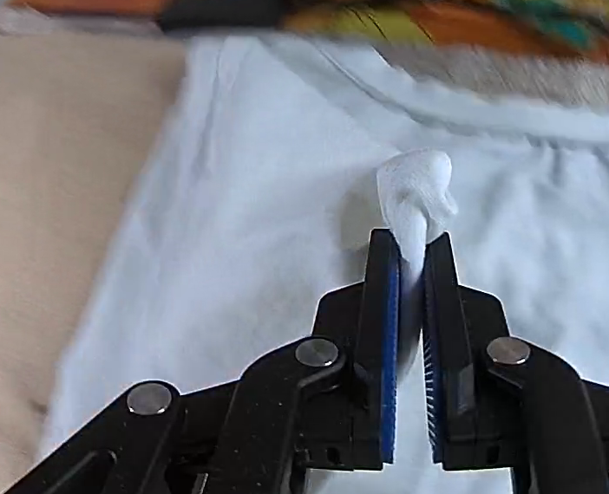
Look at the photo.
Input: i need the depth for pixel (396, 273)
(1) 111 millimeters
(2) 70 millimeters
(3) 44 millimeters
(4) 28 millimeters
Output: 1
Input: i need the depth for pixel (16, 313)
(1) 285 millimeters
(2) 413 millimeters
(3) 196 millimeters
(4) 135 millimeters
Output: 3
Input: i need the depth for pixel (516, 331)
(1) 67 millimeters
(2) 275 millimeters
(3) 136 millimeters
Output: 3
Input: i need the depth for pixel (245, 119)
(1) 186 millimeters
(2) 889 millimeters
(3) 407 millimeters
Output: 1
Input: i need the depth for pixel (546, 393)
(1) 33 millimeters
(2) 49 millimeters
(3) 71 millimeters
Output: 3
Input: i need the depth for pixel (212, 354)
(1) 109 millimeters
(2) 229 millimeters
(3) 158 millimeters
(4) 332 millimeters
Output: 3
